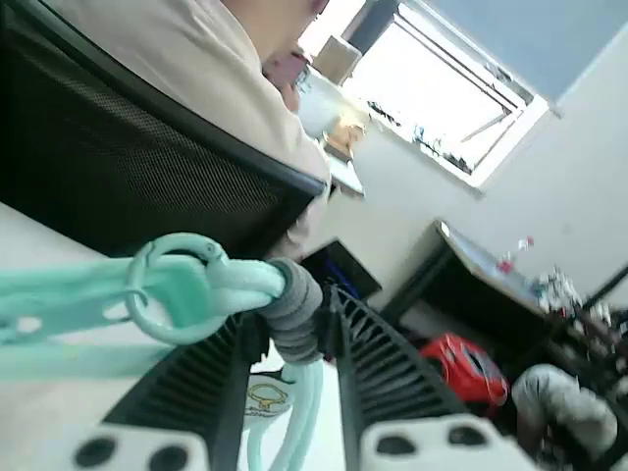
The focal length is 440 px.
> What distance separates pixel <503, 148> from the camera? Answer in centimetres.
224 cm
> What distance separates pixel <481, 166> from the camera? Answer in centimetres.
228 cm
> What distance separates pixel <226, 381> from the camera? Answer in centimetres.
9 cm
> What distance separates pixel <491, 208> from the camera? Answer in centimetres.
236 cm
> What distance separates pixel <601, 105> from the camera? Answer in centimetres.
212 cm
